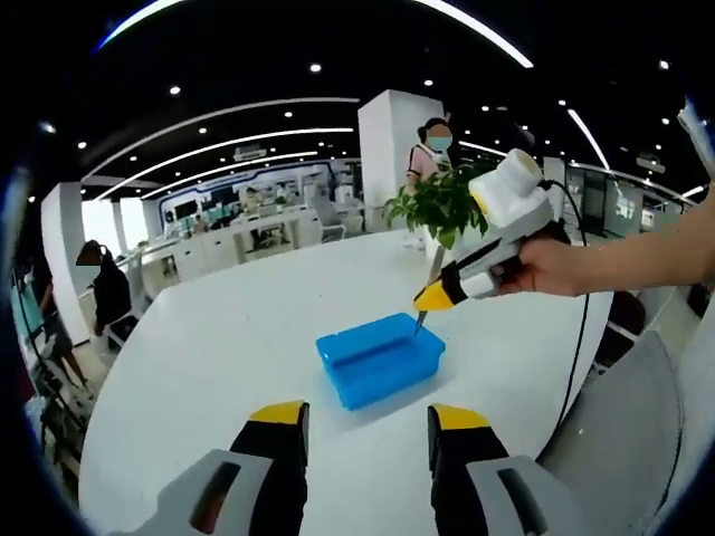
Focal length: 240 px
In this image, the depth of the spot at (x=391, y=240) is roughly 112.0 cm.
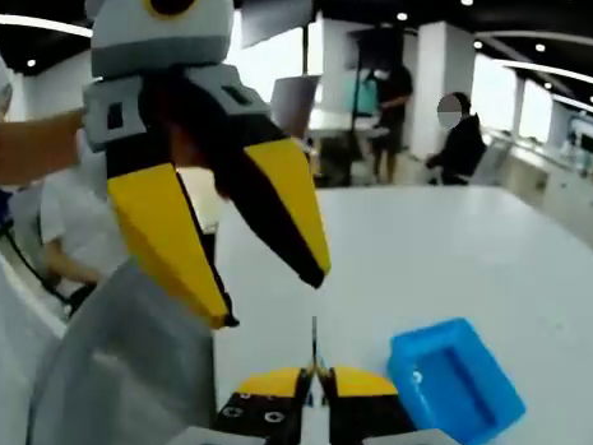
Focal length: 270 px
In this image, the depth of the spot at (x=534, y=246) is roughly 54.8 cm.
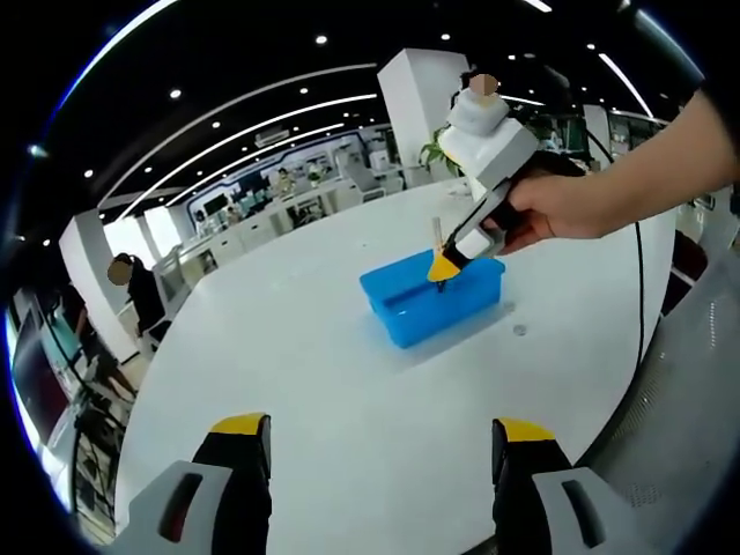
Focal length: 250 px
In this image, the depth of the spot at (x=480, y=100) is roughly 12.4 cm.
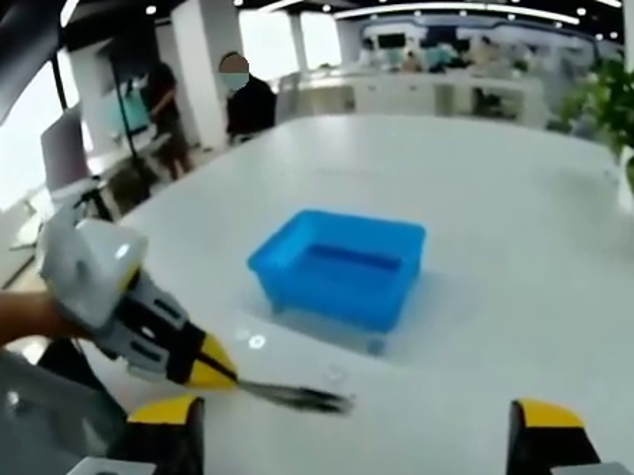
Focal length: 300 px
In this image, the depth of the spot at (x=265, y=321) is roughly 32.7 cm.
